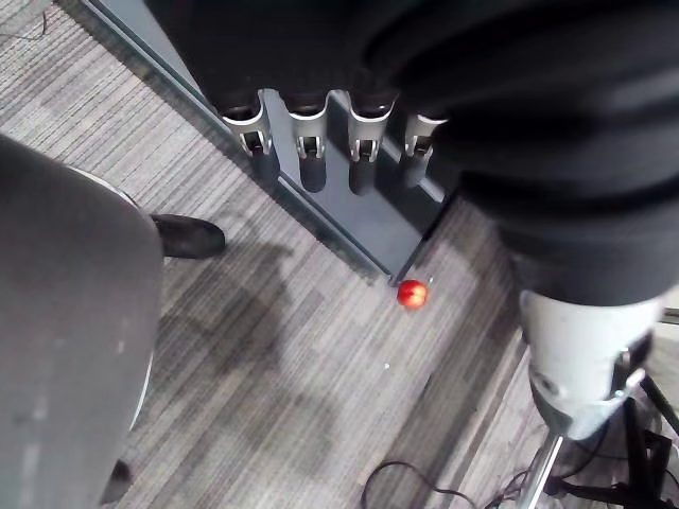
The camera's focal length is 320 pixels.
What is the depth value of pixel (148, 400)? Pixel (148, 400) appears at a camera distance of 54.9 centimeters.
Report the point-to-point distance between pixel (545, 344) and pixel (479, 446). Pixel (479, 446) lies at a distance from pixel (545, 344) of about 86.3 centimeters.
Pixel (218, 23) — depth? The z-distance from the camera to pixel (218, 23) is 6.7 centimeters.
